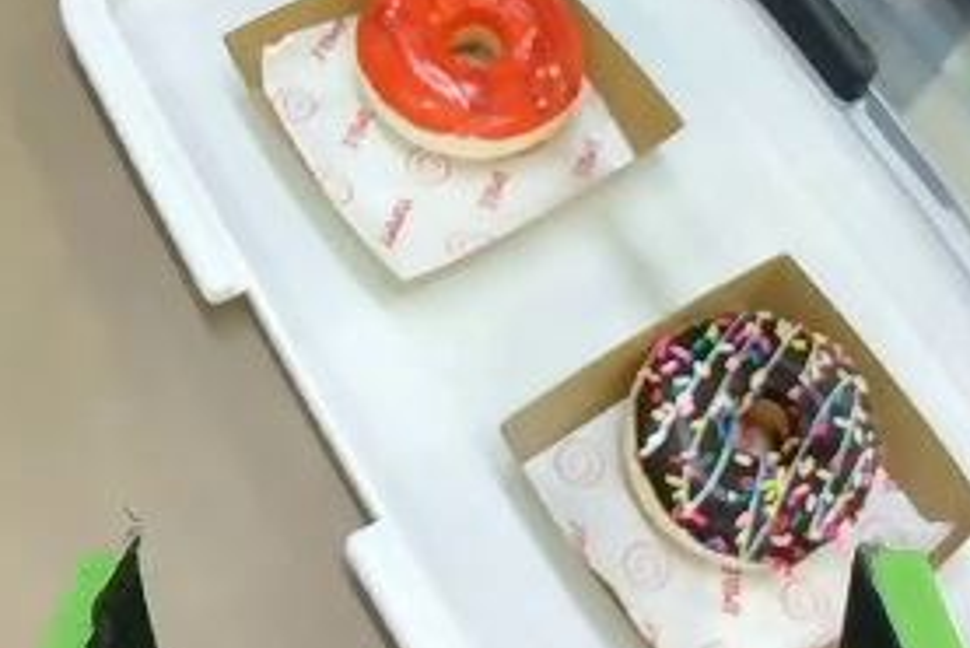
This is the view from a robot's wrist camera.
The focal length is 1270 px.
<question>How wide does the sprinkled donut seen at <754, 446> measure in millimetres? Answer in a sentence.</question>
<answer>The true width of the sprinkled donut seen at <754, 446> is 93 mm.</answer>
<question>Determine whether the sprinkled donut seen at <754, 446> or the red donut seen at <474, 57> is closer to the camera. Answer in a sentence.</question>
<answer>For the sprinkled donut seen at <754, 446> versus the red donut seen at <474, 57>, closer to the camera is the sprinkled donut.</answer>
